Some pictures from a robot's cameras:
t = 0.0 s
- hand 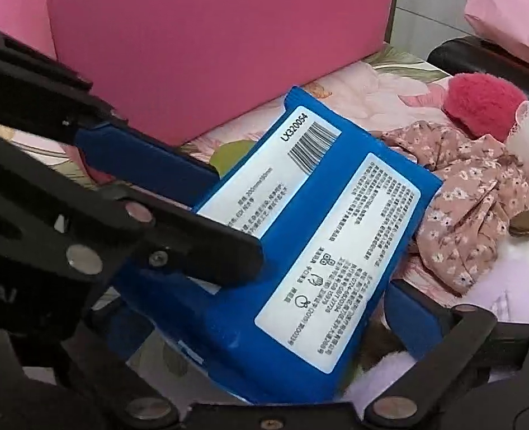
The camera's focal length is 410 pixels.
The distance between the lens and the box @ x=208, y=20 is 0.202 m.
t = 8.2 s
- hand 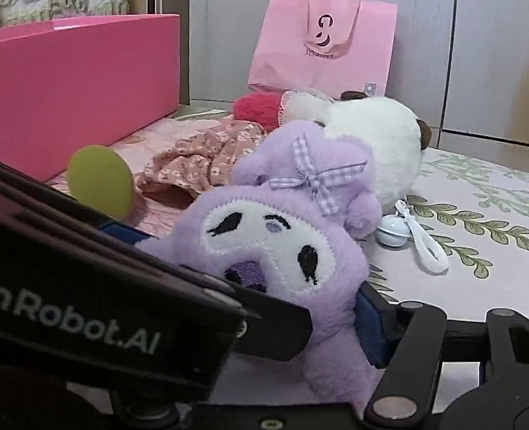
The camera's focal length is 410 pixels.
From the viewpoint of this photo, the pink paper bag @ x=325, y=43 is 0.880 m away.
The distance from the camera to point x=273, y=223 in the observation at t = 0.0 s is 0.139 m.
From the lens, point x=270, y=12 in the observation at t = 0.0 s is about 0.231 m away.
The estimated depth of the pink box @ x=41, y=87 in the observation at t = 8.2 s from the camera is 0.257 m.
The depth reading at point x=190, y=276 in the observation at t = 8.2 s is 0.091 m.
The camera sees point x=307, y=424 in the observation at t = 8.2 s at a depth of 0.056 m.
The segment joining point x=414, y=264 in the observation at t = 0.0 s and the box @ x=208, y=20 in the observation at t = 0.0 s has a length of 0.160 m.
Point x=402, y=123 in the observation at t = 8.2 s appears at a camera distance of 0.220 m.
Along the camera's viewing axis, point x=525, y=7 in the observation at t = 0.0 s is 0.602 m out.
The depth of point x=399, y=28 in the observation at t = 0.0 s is 0.978 m.
